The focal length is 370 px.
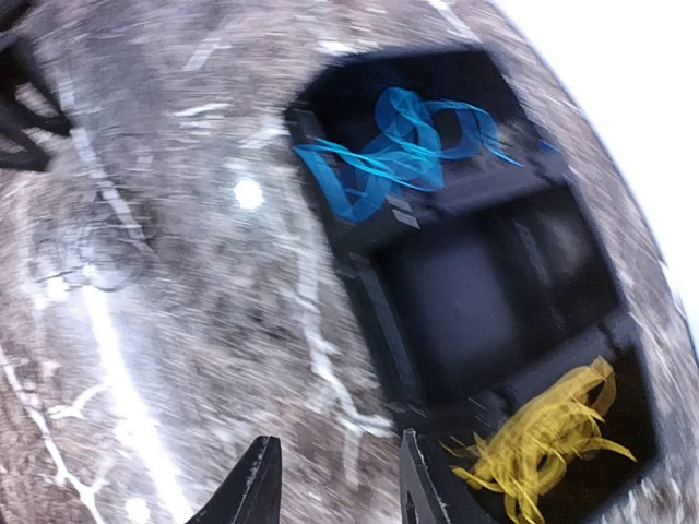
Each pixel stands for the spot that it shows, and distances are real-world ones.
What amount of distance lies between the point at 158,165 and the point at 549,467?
38.9 centimetres

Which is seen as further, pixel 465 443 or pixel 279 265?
pixel 279 265

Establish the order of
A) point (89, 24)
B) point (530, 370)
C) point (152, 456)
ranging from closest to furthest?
point (530, 370) → point (152, 456) → point (89, 24)

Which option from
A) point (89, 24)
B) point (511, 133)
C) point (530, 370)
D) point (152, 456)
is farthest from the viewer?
point (89, 24)

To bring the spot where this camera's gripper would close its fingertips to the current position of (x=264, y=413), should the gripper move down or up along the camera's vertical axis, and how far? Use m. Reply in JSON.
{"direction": "down", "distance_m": 0.051}

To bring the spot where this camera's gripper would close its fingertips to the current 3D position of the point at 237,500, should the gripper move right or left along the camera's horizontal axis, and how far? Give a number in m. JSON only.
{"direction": "left", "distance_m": 0.021}

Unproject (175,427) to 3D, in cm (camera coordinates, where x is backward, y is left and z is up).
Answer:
(-23.0, 11.6, -11.6)

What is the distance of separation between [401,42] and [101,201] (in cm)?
32.5

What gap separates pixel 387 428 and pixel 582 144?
1.145ft

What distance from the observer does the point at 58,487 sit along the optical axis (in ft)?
0.66

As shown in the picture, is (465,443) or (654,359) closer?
(465,443)

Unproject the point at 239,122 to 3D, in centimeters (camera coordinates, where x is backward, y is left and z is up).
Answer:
(-29.5, 8.4, 11.9)

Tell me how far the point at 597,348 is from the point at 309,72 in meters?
0.32

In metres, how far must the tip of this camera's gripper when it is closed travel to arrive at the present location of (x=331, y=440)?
0.16

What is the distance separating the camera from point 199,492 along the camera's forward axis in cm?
21.9

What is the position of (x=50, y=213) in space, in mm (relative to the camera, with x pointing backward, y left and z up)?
(-257, 250, 43)

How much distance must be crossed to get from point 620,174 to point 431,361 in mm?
337

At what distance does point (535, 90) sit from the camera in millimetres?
346

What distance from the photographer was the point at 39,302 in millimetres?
237

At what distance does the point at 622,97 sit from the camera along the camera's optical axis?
1.018ft

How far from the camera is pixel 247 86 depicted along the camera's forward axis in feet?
1.00

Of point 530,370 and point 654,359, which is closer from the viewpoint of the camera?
point 530,370

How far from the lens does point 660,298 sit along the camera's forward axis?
0.985 ft

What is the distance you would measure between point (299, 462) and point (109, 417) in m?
0.14

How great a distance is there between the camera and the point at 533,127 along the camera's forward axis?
237 mm

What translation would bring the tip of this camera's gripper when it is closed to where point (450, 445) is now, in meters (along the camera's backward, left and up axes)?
(-0.107, -0.067, -0.058)

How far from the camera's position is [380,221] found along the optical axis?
0.21 meters
